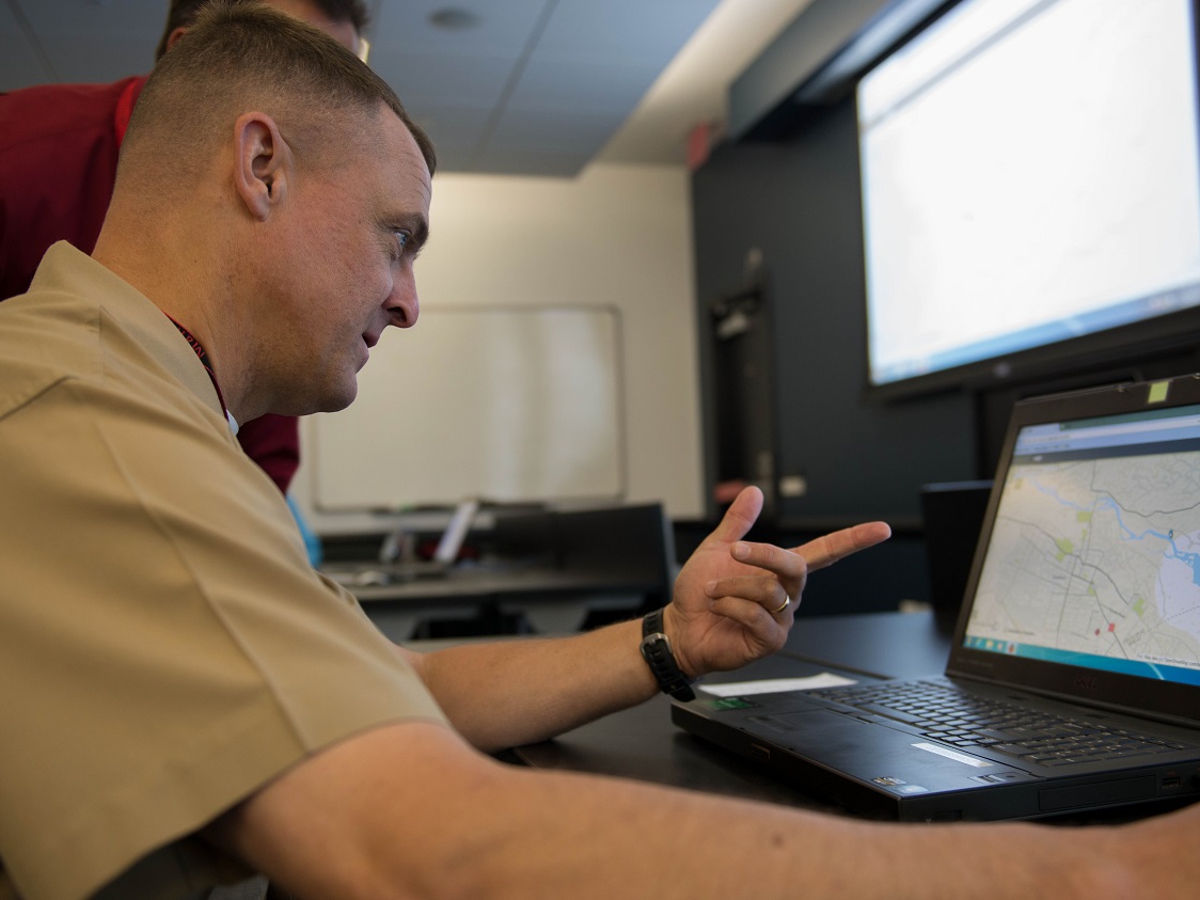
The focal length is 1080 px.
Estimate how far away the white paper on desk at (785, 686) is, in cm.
104.9
